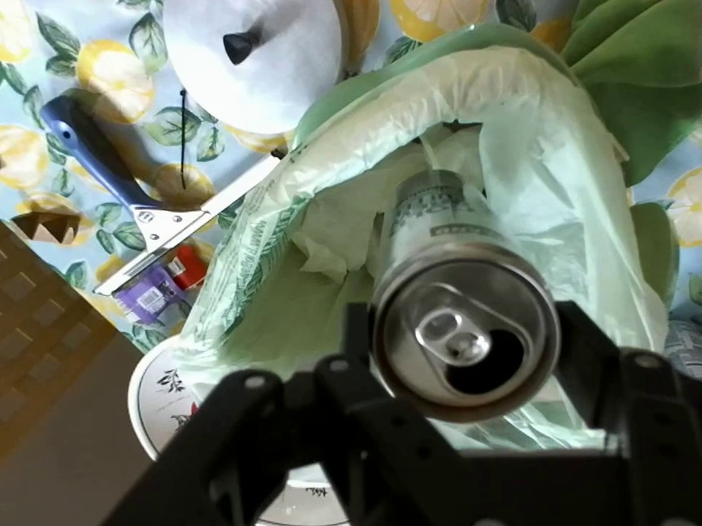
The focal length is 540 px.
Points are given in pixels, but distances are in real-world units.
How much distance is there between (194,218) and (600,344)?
47.7 cm

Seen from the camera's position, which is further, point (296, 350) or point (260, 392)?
point (296, 350)

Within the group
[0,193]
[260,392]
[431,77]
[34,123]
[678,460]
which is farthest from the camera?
[0,193]

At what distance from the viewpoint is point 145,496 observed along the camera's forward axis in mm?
84

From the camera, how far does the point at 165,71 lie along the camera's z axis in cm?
48.9

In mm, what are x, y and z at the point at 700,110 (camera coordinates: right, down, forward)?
(262, -114, 397)

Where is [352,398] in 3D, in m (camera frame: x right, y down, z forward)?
(0.000, 0.027, 0.108)

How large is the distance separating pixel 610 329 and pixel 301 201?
167 mm

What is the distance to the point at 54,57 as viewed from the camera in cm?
50.0

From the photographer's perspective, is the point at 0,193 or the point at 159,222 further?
the point at 0,193

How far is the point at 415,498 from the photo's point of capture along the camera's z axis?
0.076 metres

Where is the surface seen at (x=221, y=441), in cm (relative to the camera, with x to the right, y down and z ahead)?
(-2.3, 3.2, 9.6)

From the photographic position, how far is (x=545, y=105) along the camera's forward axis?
0.238m

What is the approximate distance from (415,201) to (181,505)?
0.478 feet

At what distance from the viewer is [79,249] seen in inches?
24.38

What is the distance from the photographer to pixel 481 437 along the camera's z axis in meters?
0.316

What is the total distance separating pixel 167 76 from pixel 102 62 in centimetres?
6.1

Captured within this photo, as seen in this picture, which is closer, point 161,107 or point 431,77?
point 431,77

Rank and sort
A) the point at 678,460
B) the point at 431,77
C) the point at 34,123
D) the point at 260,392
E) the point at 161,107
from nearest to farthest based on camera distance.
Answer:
1. the point at 678,460
2. the point at 260,392
3. the point at 431,77
4. the point at 161,107
5. the point at 34,123

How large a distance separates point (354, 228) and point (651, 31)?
0.245 m

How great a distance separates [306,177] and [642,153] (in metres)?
0.288

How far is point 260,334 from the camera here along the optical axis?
38.1 centimetres

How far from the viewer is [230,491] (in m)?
0.092
